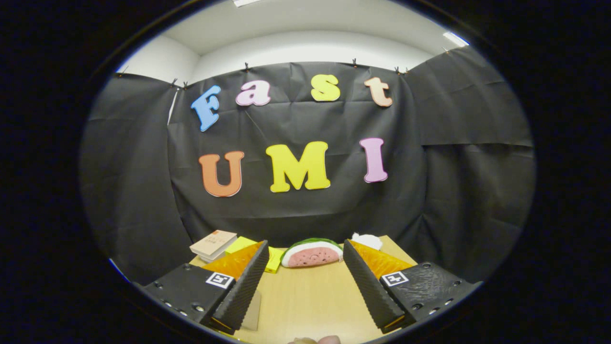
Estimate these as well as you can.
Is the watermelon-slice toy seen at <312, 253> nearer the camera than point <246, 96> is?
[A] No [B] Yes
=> B
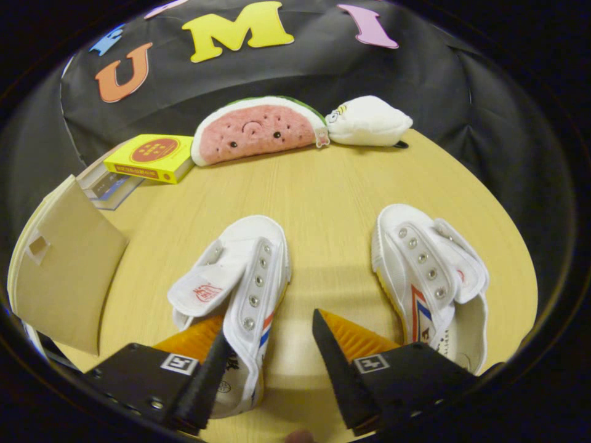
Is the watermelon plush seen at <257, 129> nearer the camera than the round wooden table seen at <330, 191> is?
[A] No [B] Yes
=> A
